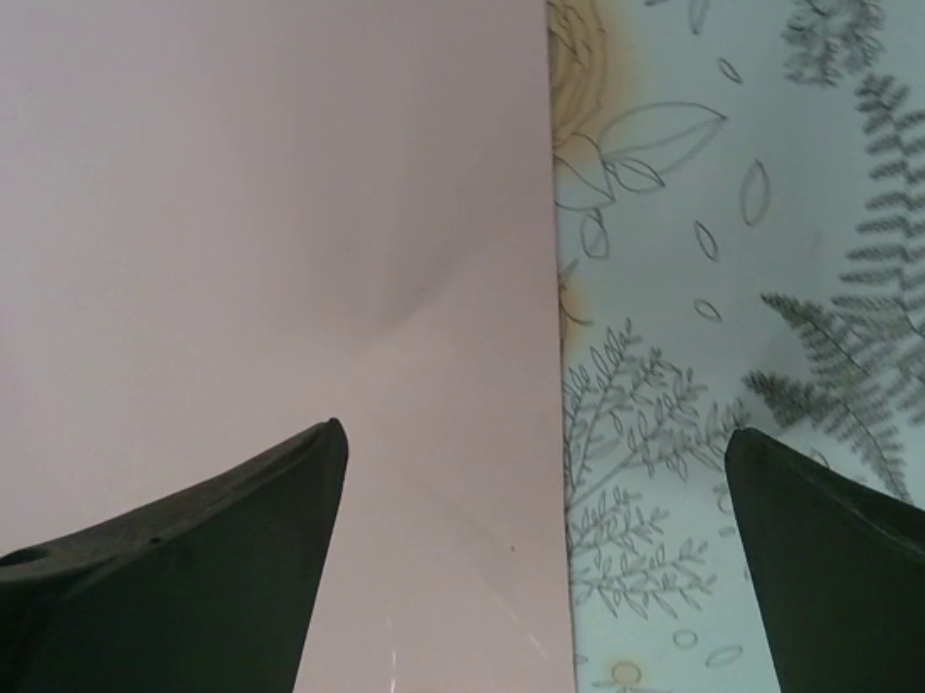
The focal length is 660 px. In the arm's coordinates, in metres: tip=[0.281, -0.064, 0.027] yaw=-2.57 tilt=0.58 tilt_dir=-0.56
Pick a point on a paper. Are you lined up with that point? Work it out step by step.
Paper: at (278, 202)
Going straight down, the gripper lands at: (552, 411)
Error right in the image ≈ -0.070 m
Error up in the image ≈ 0.049 m
Image right, in the arm's axes = (cos(yaw), sin(yaw)) = (cos(-2.57), sin(-2.57)) = (-0.841, -0.541)
Image up, in the arm's axes = (-sin(yaw), cos(yaw)) = (0.541, -0.841)
Move = error right × image right + error up × image up = -0.070 × (-0.841, -0.541) + 0.049 × (0.541, -0.841) = (0.085, -0.003) m
Goal = tip + move = (0.281, -0.064) + (0.085, -0.003) = (0.366, -0.067) m
Length of the move = √(0.085² + (-0.003)²) = 0.085 m
Lined up (within 0.02 m)? 0.085 ≥ 0.02, so no
